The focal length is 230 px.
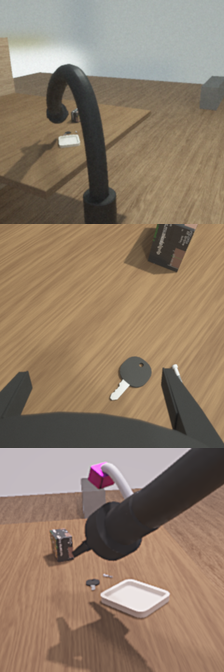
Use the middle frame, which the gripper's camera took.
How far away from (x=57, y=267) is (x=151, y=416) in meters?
0.178

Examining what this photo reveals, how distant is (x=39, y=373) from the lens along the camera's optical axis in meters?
0.198

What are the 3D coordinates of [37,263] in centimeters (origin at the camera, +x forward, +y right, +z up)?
(25.6, -8.1, 7.8)

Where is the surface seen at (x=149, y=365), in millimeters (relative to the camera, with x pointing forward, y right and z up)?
(207, 34, -26)

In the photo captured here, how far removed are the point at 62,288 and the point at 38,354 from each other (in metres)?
0.075

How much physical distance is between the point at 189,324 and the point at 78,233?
0.168 metres

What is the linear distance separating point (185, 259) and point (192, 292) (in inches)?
1.92

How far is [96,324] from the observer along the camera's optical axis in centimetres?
22.4

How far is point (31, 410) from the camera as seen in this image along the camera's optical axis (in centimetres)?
18.4

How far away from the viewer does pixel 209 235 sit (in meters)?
0.296

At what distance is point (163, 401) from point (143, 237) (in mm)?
197

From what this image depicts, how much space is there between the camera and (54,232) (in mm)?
280

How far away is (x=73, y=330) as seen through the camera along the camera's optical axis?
0.720 feet

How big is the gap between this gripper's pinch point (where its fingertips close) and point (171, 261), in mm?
188

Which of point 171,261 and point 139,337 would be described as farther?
point 171,261

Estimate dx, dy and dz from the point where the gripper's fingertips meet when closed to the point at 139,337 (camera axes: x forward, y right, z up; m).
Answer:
(0.111, 0.033, 0.018)

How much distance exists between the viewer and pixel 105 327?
0.223 metres

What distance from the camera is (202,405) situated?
0.193m

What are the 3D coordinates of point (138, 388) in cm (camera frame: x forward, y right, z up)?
(19.7, 2.2, -4.4)

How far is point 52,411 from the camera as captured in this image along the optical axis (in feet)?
0.606

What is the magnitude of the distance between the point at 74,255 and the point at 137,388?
0.163 meters
